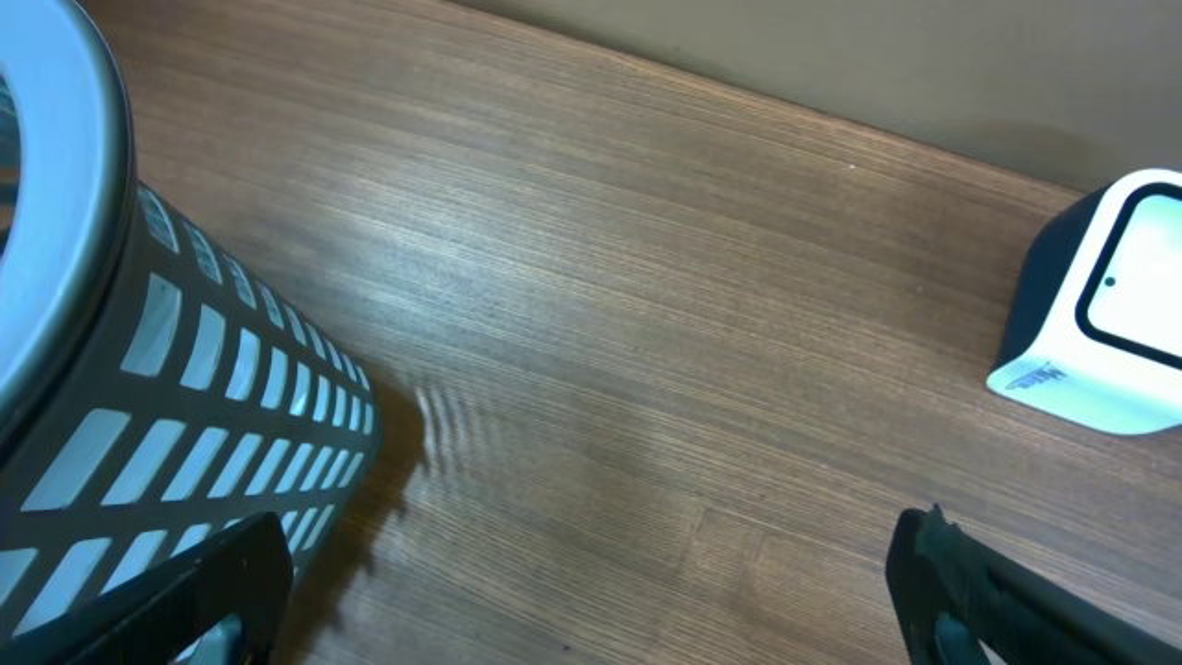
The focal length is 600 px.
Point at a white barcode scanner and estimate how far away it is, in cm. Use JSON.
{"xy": [1090, 357], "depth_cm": 30.7}
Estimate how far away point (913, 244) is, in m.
0.394
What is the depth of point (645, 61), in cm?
44.5
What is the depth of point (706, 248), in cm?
40.2
